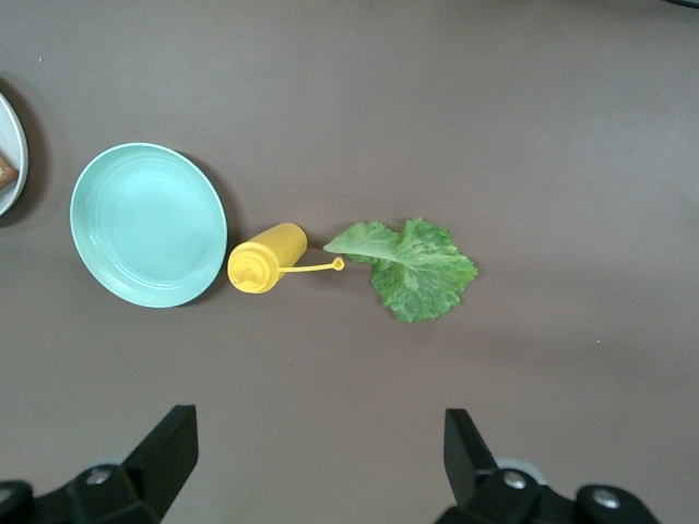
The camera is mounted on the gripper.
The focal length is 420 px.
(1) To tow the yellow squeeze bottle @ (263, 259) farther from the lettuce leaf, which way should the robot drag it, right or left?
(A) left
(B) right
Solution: (A) left
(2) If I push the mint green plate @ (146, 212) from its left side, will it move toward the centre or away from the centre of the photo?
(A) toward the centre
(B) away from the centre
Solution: (A) toward the centre
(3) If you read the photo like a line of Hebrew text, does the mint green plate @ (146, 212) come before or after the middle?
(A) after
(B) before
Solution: (A) after
